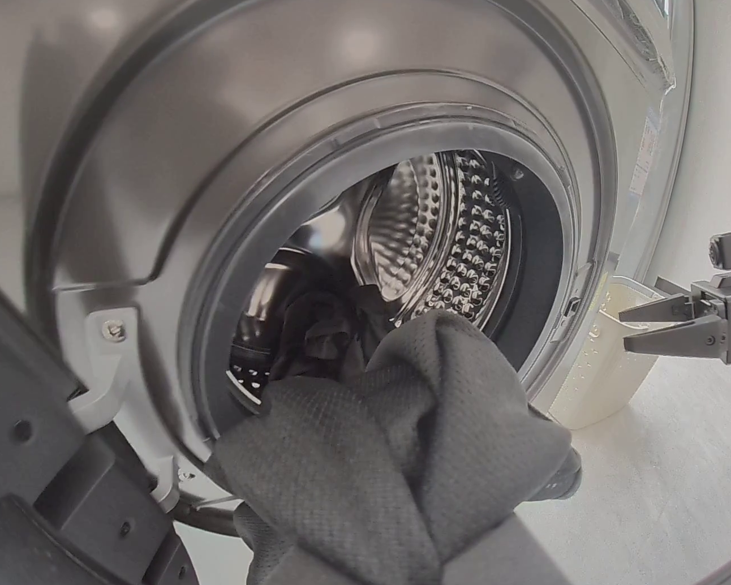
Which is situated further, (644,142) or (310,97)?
(644,142)

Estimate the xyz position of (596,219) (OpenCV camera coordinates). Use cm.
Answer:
(21.4, -6.6, 21.8)

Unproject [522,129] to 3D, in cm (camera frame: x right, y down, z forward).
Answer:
(8.7, -9.2, 13.6)

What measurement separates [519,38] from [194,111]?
15.3 cm

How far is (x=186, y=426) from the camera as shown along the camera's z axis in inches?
5.29

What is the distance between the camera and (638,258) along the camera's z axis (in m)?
1.442

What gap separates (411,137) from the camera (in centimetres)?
11.5

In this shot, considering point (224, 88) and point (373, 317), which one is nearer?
point (224, 88)

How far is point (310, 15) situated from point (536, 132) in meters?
0.140

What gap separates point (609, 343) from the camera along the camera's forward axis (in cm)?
49.9

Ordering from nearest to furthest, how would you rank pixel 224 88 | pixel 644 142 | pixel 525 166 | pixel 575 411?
pixel 224 88
pixel 525 166
pixel 644 142
pixel 575 411

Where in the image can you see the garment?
(399, 442)

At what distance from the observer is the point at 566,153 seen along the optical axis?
0.527 feet

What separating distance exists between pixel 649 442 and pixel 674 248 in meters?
1.752

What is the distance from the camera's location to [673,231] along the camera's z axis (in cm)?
133.8

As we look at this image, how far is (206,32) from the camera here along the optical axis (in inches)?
2.64

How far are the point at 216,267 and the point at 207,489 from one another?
15.7 centimetres

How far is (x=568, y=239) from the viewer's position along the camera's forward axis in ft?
0.687
